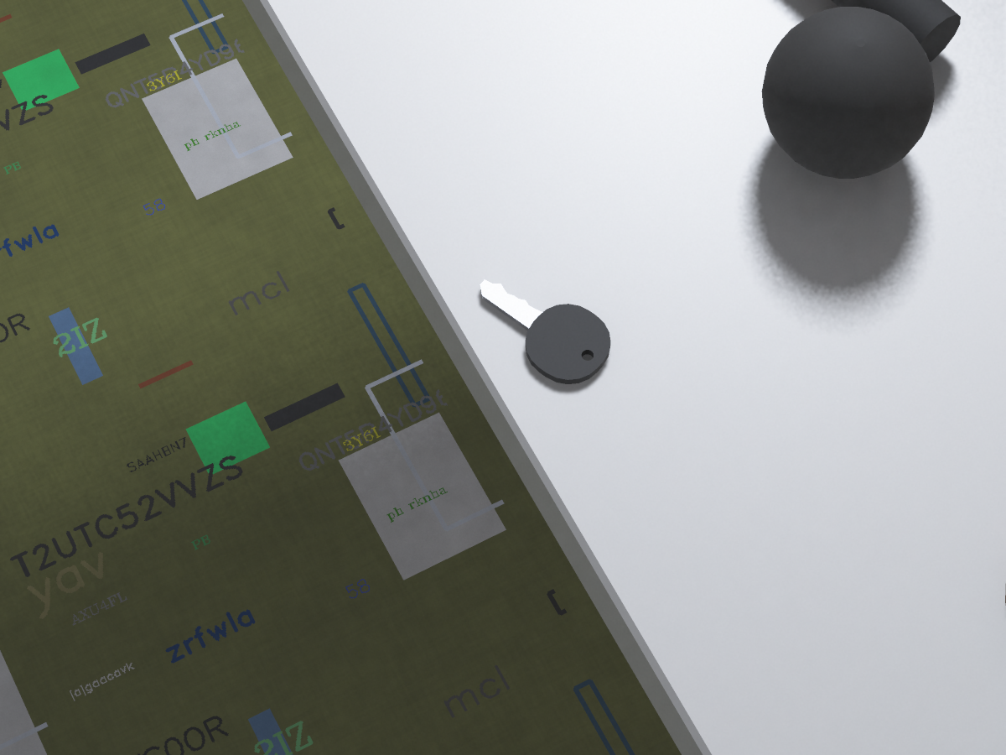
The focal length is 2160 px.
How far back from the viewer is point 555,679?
155.6 cm

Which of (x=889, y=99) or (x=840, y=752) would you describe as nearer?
(x=840, y=752)

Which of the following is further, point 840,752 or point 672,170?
point 672,170

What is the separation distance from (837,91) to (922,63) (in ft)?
0.108

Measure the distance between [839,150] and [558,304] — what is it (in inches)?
4.11

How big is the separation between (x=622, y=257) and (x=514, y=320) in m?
0.044

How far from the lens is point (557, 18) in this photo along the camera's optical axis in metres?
0.768

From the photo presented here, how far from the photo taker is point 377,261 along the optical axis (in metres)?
1.708

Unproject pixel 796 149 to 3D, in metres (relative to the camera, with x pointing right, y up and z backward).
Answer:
(0.097, 0.075, -0.712)

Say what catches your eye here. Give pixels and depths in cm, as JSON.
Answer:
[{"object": "ball", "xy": [847, 92], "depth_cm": 69.3}]

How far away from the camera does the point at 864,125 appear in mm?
695

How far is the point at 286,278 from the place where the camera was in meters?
1.701

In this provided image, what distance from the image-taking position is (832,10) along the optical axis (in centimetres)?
71.0

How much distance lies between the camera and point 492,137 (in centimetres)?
74.6

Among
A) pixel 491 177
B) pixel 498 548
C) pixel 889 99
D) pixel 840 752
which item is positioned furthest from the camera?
pixel 498 548

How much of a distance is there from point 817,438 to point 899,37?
133 millimetres

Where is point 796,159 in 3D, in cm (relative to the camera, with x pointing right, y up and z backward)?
(9.8, 7.2, -71.9)

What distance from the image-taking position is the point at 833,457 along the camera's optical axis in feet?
2.272
